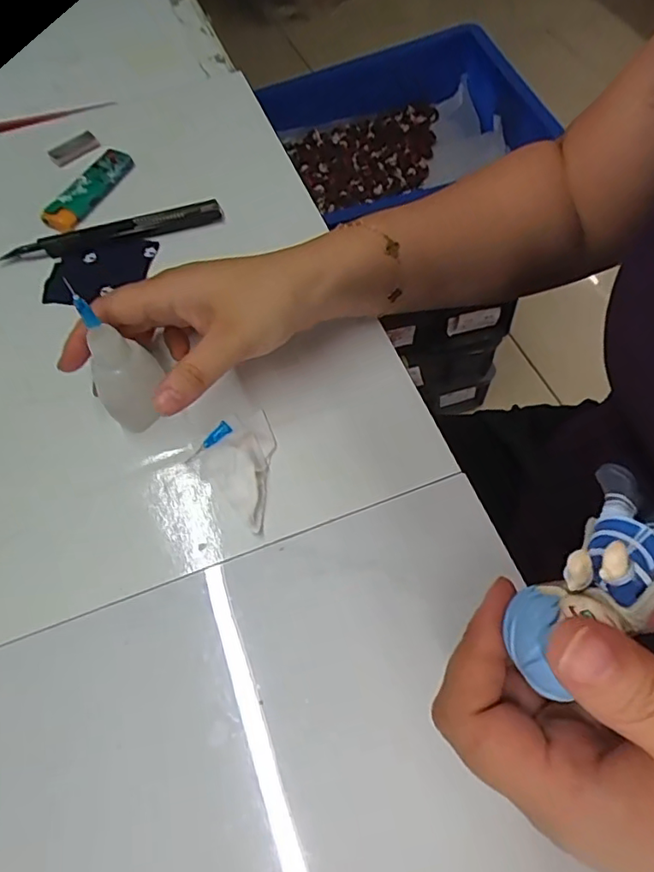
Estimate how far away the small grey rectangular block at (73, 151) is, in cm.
42.3
